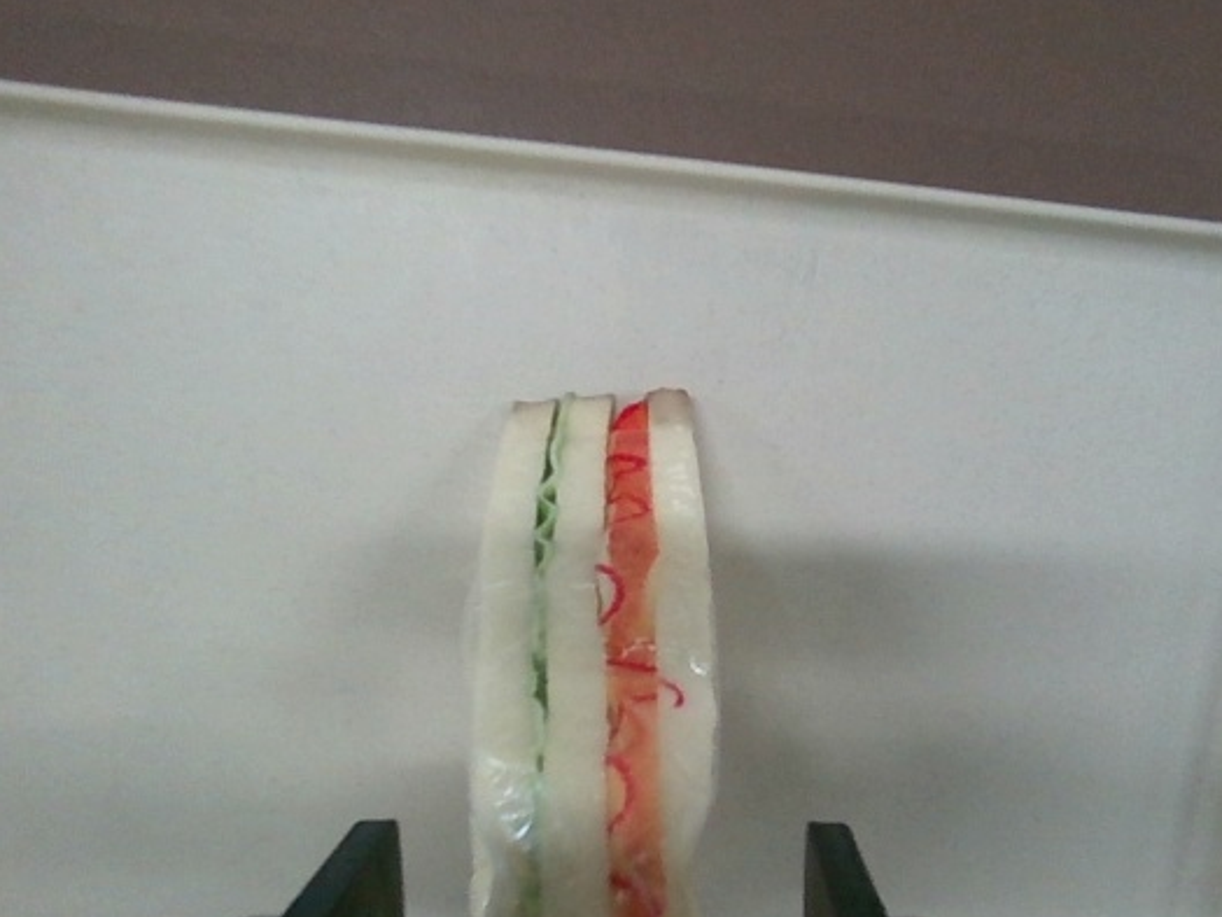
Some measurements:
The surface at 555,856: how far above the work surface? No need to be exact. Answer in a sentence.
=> The surface at 555,856 is 91 mm above the work surface.
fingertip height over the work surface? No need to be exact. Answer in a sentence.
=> The fingertips are 91 mm off the work surface.
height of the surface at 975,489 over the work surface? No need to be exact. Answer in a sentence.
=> Relative to the work surface, the height of the surface at 975,489 is 0 mm.
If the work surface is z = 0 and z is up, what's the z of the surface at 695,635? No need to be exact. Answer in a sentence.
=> Relative to the work surface, the height of the surface at 695,635 is 55 mm.
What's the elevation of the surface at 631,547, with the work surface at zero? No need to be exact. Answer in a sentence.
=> Measured up from the work surface, the surface at 631,547 is at 41 mm.
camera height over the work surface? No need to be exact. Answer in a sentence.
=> The camera is 243 mm above the work surface.
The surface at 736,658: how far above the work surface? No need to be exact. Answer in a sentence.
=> Relative to the work surface, the height of the surface at 736,658 is 0 mm.
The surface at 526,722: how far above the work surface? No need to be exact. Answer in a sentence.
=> Relative to the work surface, the height of the surface at 526,722 is 71 mm.
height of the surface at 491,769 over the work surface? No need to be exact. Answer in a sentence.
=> Relative to the work surface, the height of the surface at 491,769 is 78 mm.
